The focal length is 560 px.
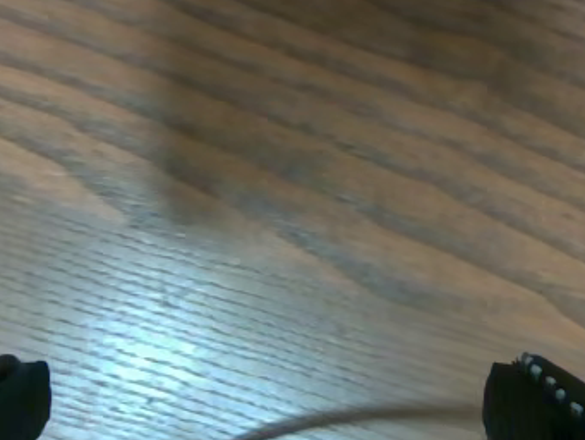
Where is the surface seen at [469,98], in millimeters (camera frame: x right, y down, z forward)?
(52, -36, 164)

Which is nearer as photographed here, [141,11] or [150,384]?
[141,11]

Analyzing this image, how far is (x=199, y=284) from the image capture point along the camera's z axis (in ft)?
0.561

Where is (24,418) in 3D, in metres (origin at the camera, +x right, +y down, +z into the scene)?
(-0.046, 0.034, 0.096)

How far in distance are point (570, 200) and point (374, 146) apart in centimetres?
6.2

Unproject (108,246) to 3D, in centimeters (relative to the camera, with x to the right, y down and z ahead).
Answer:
(-5.6, 0.8, 16.8)

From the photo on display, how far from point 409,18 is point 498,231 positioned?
69 mm

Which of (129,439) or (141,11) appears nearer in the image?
(141,11)

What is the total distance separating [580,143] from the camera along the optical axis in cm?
16.8

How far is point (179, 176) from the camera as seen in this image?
6.48 inches

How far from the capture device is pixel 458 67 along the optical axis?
163 mm

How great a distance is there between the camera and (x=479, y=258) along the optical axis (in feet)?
0.569

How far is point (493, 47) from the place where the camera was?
0.532 ft

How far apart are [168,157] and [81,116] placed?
28 millimetres

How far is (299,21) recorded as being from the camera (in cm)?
15.8

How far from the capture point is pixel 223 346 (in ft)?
0.574

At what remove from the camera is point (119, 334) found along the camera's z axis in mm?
173

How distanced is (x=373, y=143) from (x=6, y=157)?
10.9 cm

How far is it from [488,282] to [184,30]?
0.119m

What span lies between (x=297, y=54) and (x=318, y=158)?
0.031m
